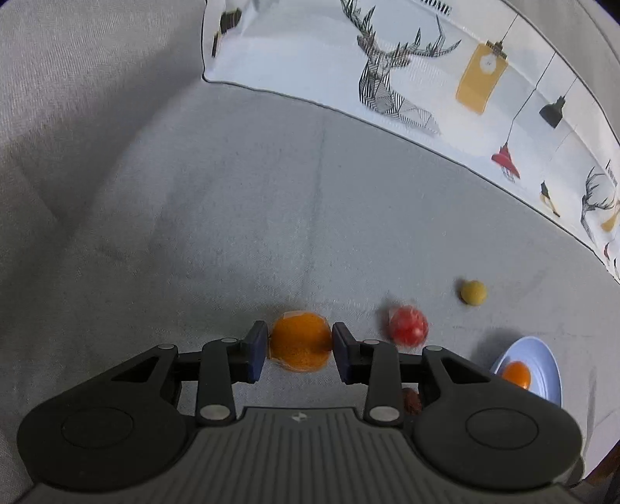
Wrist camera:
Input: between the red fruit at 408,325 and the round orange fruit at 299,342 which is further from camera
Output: The red fruit.
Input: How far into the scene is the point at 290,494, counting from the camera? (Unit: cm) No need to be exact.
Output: 4 cm.
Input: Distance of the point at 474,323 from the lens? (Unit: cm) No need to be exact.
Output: 25 cm.
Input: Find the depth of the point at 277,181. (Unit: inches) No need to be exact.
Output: 9 in.
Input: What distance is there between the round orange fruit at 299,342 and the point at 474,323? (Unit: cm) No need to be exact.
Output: 21 cm.
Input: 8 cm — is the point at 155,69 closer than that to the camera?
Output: No.
